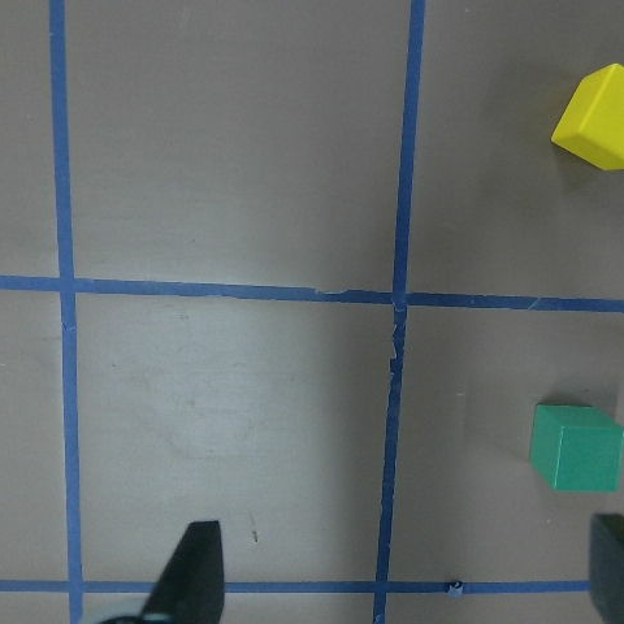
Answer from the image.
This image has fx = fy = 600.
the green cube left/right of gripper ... right
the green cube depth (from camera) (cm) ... 43.0
